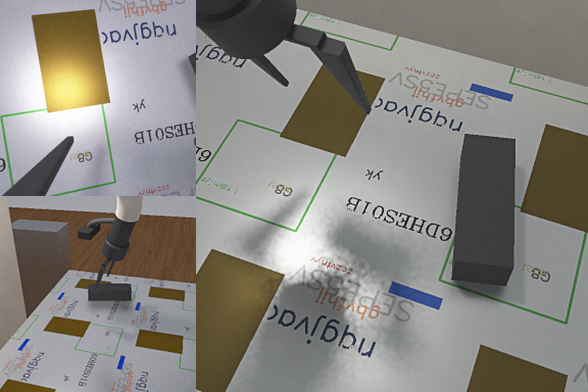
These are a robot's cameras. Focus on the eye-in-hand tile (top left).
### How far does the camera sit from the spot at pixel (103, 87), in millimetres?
310mm

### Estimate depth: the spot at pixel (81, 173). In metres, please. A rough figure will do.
0.30m

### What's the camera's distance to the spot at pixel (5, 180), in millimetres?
301mm

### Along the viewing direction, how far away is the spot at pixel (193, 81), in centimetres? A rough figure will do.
31cm

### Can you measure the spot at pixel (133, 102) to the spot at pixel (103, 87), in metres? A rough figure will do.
0.05m

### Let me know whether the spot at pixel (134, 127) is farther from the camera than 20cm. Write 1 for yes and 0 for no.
1

